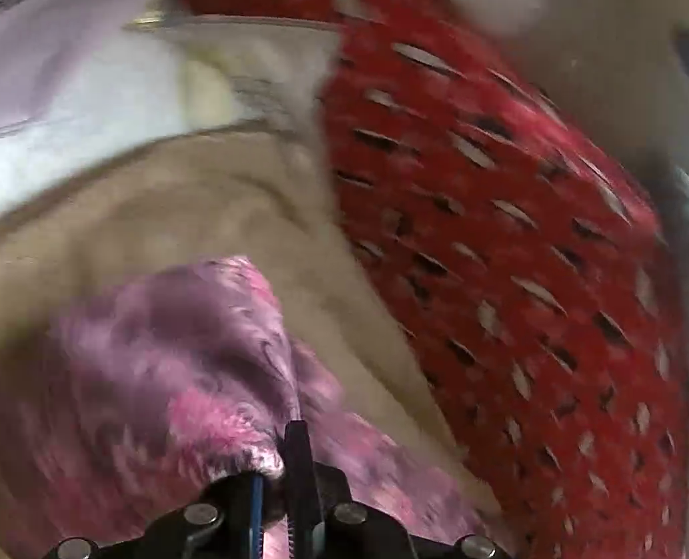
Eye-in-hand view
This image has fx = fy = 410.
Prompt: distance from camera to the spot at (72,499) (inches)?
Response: Looks like 3.8 inches.

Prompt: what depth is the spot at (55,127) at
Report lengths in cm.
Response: Estimated at 18.3 centimetres.

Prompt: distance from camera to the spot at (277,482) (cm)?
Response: Around 9.0 centimetres.

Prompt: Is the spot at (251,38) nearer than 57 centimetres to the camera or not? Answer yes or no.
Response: yes

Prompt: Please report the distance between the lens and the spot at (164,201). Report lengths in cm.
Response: 22.1 centimetres or so.

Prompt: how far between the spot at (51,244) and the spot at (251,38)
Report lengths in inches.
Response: Around 9.1 inches, point to point.

